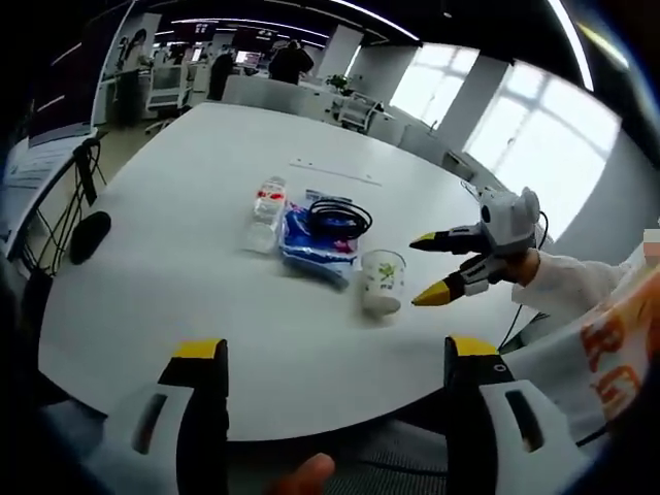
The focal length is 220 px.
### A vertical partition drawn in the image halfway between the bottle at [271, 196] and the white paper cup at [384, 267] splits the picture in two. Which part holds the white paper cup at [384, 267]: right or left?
Right

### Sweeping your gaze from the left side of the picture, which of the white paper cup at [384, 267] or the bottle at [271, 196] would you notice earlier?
The bottle

